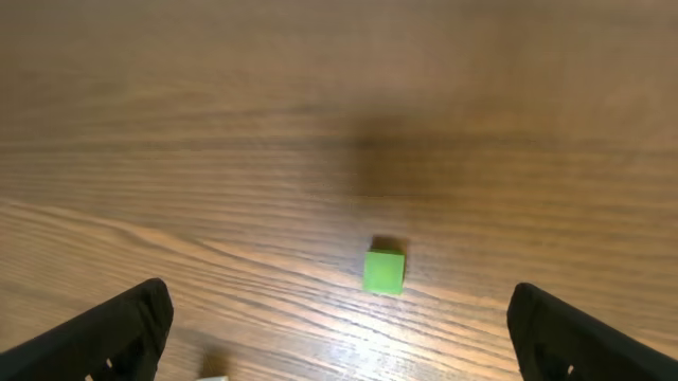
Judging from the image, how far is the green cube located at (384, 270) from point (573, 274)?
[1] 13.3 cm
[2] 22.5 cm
1
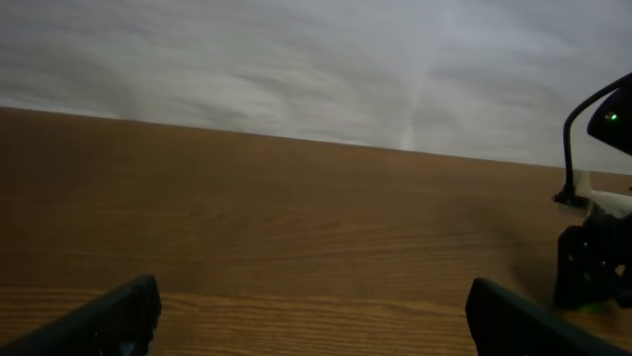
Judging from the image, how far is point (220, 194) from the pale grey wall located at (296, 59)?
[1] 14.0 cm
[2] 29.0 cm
2
